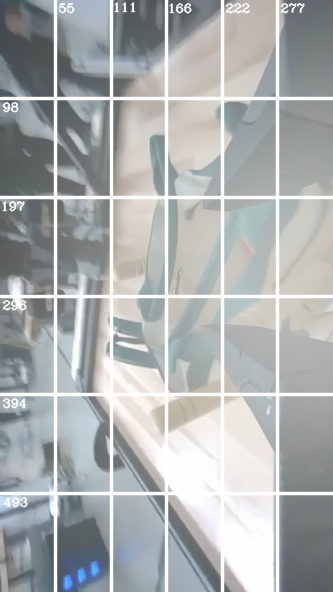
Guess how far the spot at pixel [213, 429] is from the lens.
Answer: 15.8 in
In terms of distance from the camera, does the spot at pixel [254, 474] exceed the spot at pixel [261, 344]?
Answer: Yes
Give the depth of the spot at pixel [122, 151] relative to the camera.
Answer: 26.4 in
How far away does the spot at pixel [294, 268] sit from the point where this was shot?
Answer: 7.2 in
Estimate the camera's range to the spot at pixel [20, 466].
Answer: 168.2 in
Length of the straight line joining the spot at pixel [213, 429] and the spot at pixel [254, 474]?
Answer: 3.0 in
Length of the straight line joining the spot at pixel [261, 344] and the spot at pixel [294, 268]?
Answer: 4.7 in
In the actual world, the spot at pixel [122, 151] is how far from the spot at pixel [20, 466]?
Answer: 196.6 in
